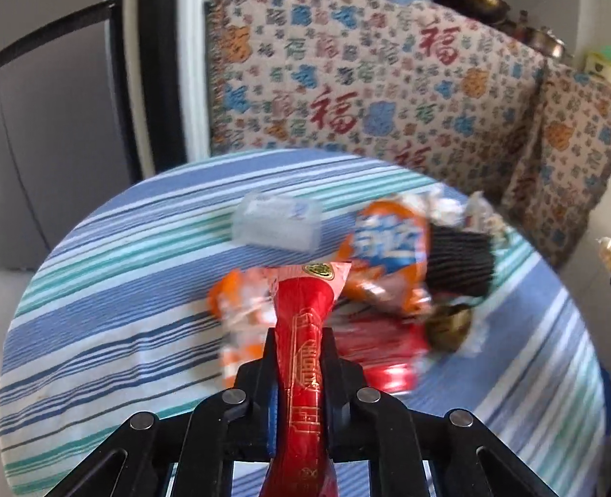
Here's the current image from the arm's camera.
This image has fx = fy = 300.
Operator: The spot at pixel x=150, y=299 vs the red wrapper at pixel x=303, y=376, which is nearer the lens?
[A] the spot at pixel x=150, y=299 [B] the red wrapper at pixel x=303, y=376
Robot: [B] the red wrapper at pixel x=303, y=376
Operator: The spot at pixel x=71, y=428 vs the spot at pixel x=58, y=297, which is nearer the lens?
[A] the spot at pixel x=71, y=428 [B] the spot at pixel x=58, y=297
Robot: [A] the spot at pixel x=71, y=428
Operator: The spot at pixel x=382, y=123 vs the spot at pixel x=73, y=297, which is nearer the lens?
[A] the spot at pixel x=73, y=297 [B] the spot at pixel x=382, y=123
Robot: [A] the spot at pixel x=73, y=297
